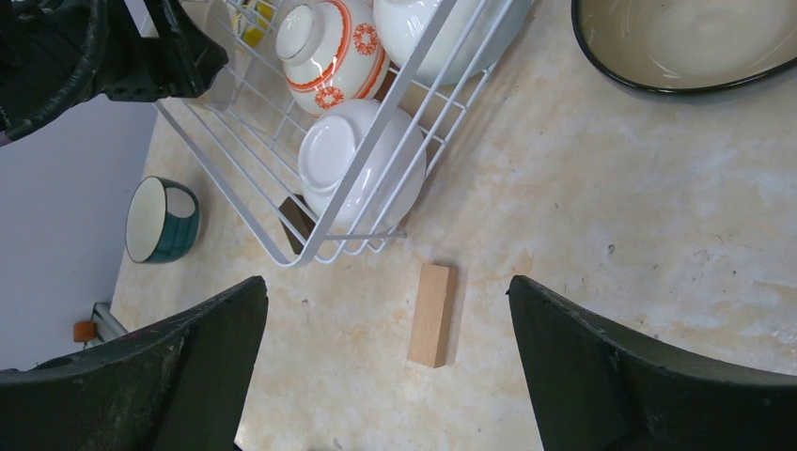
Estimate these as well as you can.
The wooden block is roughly 28 mm across.
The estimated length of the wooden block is 75 mm.
